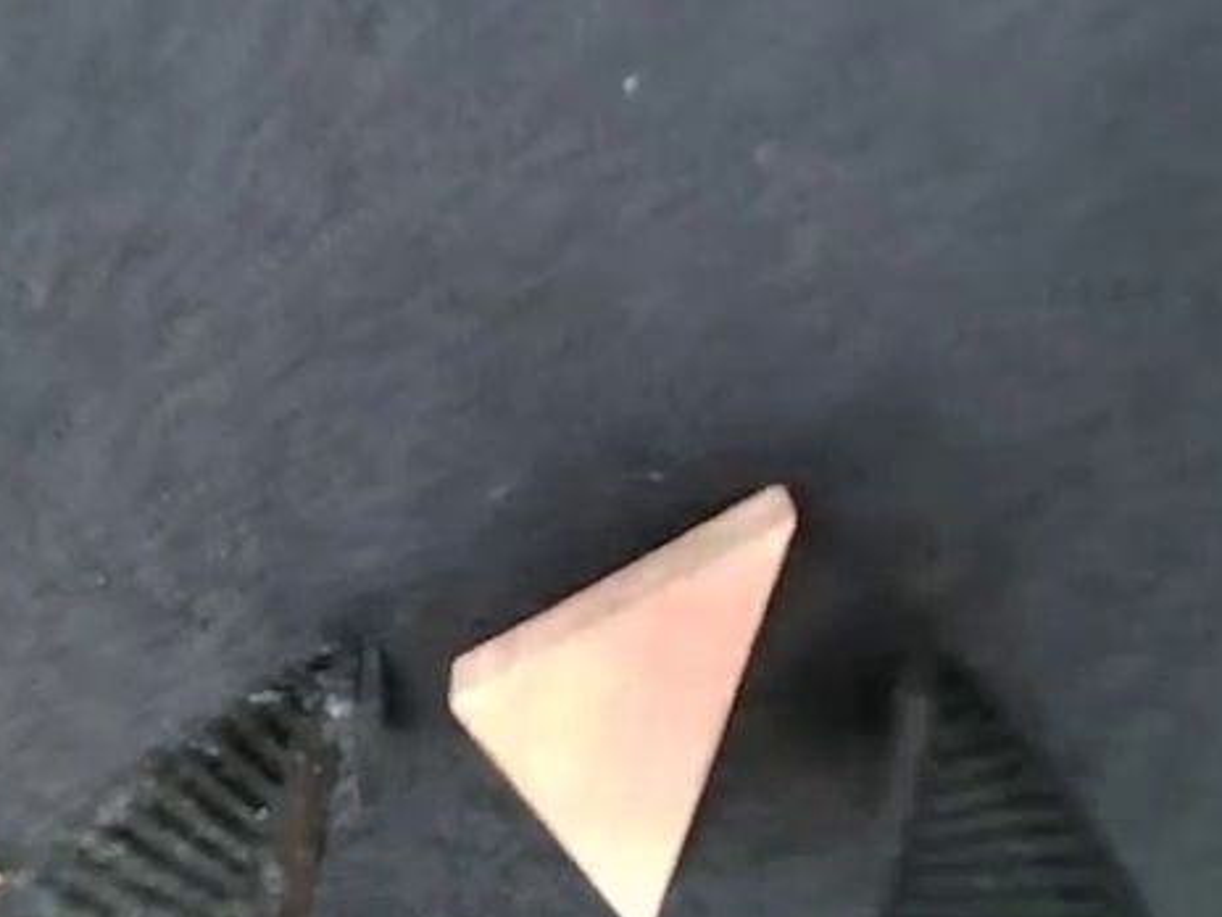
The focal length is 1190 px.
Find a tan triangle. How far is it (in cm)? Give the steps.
Location: (599, 702)
Edges: (497, 638), (725, 719)
Size in the image = √((725 − 497)² + (719 − 638)²) = 242 px
True size ≈ 2.2 cm
Depth = focal length × true size ÷ size in the image = 1190 × 2.2 ÷ 242 = 10.8 cm
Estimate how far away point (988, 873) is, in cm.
9.2
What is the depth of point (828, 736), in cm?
12.1
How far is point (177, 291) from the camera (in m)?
0.103
